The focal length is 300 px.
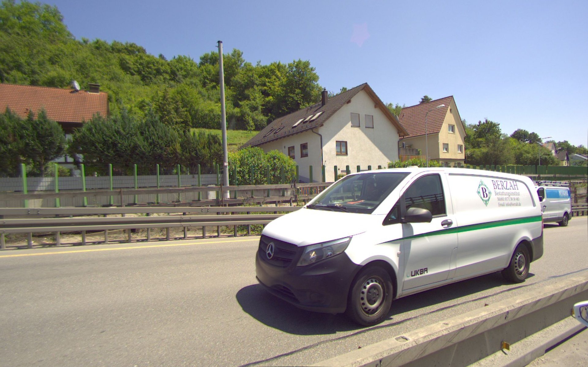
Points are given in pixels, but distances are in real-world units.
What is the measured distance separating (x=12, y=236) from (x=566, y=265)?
41.7ft

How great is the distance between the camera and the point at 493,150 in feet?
226

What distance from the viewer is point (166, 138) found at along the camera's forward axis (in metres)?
16.9

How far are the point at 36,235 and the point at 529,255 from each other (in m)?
11.2

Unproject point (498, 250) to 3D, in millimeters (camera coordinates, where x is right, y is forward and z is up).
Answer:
(3233, 4812, -997)

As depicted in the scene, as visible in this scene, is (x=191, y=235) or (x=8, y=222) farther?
(x=191, y=235)

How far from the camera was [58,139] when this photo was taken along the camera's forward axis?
1519 centimetres

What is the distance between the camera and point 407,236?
152 inches

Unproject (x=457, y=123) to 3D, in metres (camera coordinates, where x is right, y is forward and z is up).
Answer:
(24.02, 44.94, 8.99)

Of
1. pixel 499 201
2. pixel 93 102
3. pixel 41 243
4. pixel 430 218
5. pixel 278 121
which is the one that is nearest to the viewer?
pixel 430 218

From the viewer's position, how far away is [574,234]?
1085 centimetres

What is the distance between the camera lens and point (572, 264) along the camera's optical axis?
6.36m

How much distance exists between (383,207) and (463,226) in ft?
3.68

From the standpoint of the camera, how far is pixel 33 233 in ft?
26.0

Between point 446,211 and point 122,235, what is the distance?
8401mm

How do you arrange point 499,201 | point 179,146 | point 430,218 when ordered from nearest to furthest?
1. point 430,218
2. point 499,201
3. point 179,146

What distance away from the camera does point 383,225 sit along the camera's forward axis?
4.04 meters

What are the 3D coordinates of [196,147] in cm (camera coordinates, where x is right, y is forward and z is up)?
(-581, 1760, 214)

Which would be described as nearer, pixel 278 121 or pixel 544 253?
pixel 544 253

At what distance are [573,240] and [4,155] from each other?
73.4 feet

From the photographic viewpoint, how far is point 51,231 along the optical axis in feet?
24.8

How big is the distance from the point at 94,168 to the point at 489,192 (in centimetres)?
1744

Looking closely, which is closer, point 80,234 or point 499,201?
point 499,201
